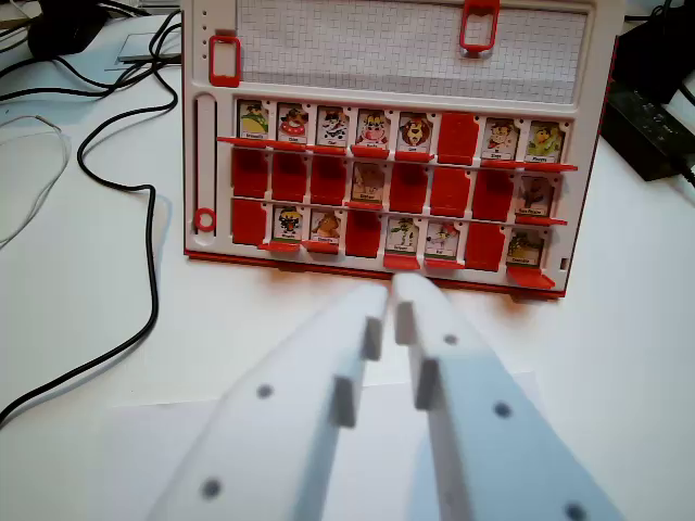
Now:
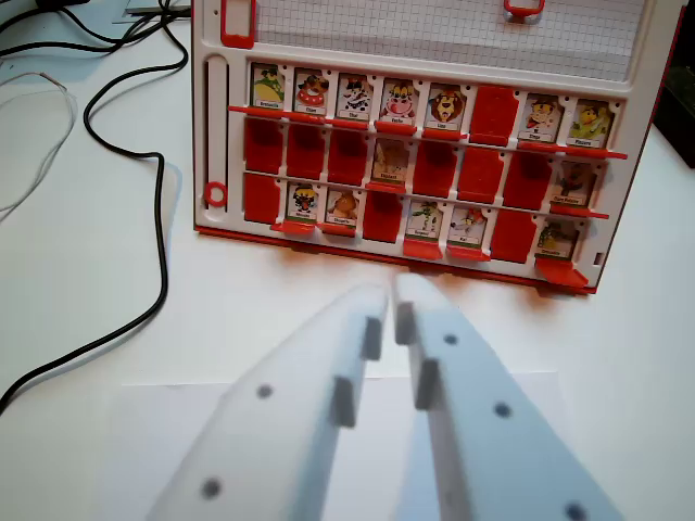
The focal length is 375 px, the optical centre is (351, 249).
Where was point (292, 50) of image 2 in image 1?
[274, 87]
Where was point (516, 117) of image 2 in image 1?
[478, 139]
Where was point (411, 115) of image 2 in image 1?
[384, 141]
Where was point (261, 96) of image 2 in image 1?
[247, 128]
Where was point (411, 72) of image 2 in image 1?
[381, 103]
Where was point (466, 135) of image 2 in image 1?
[434, 156]
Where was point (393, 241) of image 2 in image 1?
[374, 256]
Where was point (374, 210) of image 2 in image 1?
[354, 227]
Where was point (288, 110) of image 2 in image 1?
[272, 140]
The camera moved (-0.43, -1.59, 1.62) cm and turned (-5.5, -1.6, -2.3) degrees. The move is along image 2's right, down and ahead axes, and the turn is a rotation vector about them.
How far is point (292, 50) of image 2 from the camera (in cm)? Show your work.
Same point in image 1: (274, 87)
Lens distortion: small
Without the rotation = (274, 87) rotated by (5.5, 1.6, 2.3) degrees = (289, 40)
Disparity in y = 40 − 50 = -10 px
Pixels from centre = 40 − 249 = -209 px
Depth = (focal length × move down − pixels from centre × move ahead) ÷ disparity = (375 × (-1.59) − (-209) × 1.62) ÷ (-10) = (-596.25 − (-338.58)) ÷ (-10) = -257.67 ÷ (-10) = 25.8 cm
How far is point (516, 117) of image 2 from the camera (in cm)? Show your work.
Same point in image 1: (478, 139)
Lens distortion: small
Without the rotation = (478, 139) rotated by (5.5, 1.6, 2.3) degrees = (500, 103)
Disparity in x = 500 − 516 = -16 px
Pixels from centre = 500 − 351 = 149 px
Depth = (focal length × move right − pixels from centre × move ahead) ÷ disparity = (375 × (-0.43) − 149 × 1.62) ÷ (-16) = (-161.25 − 241.38) ÷ (-16) = -402.63 ÷ (-16) = 25.2 cm
